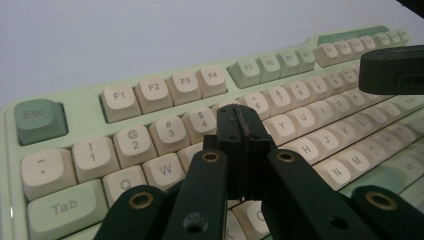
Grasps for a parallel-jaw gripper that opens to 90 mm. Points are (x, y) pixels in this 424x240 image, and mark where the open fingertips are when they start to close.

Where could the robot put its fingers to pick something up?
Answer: [[1, 128], [78, 113]]

